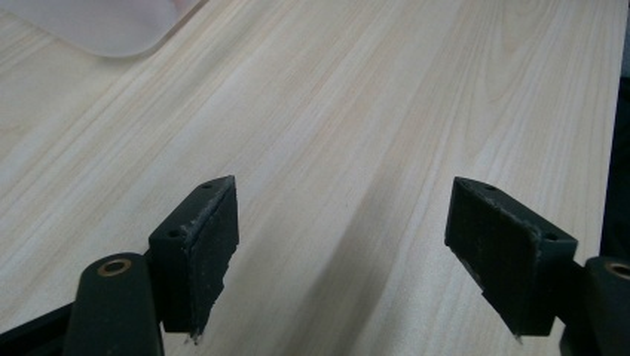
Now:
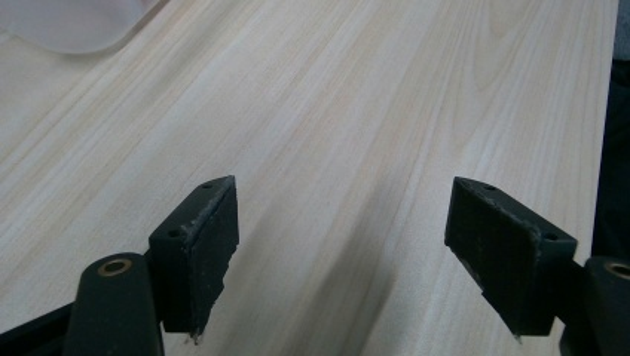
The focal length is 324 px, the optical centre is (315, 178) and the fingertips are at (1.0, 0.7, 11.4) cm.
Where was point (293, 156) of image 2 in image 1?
[314, 159]
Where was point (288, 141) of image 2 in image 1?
[309, 145]
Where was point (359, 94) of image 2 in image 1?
[377, 102]
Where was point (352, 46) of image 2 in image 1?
[370, 57]
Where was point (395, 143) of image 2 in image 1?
[411, 150]
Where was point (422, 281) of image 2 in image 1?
[435, 281]
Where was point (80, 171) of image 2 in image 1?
[115, 166]
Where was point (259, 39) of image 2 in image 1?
[282, 47]
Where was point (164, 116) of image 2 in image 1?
[192, 117]
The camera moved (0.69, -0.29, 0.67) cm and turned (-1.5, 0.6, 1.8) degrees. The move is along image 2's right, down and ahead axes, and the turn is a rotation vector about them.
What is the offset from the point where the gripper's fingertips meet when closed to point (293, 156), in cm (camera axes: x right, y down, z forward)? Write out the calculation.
Same point in image 1: (314, 159)
Lens distortion: small
Corrected for the turn = (314, 159) rotated by (1.5, -0.6, -1.8) degrees = (310, 151)
Shift in x = 310 - 293 = 17 px
Pixels from centre = 310 - 315 = -5 px
Depth = (focal length × move right - pixels from centre × move ahead) / shift = (324 × 0.69 - (-5) × 0.67) / 17 = (223.56 - (-3.35)) / 17 = 226.91 / 17 = 13.3 cm
Right of the camera = (x - centre x) × depth / focal length = (293 - 315) × 13.3 / 324 = -0.9 cm
Down from the camera = (y - centre y) × depth / focal length = (156 - 178) × 13.3 / 324 = -0.9 cm
From the fingertips = (right, down, depth) - fingertips = (-0.9, -0.9, 13.3) - (1.0, 0.7, 11.4) = (-1.9, -1.6, 1.9) cm
Would the fingertips close on that exact spot? no
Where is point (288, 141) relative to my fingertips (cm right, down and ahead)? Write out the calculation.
Same point in image 1: (309, 145)
Lens distortion: small
Corrected for the turn = (309, 145) rotated by (1.5, -0.6, -1.8) degrees = (304, 137)
Shift in x = 304 - 288 = 16 px
Pixels from centre = 304 - 315 = -11 px
Depth = (focal length × move right - pixels from centre × move ahead) / shift = (324 × 0.69 - (-11) × 0.67) / 16 = (223.56 - (-7.37)) / 16 = 230.93 / 16 = 14.4 cm
Right of the camera = (x - centre x) × depth / focal length = (288 - 315) × 14.4 / 324 = -1.2 cm
Down from the camera = (y - centre y) × depth / focal length = (141 - 178) × 14.4 / 324 = -1.6 cm
From the fingertips = (right, down, depth) - fingertips = (-1.2, -1.6, 14.4) - (1.0, 0.7, 11.4) = (-2.2, -2.3, 3.0) cm
Would the fingertips close on that exact spot? no
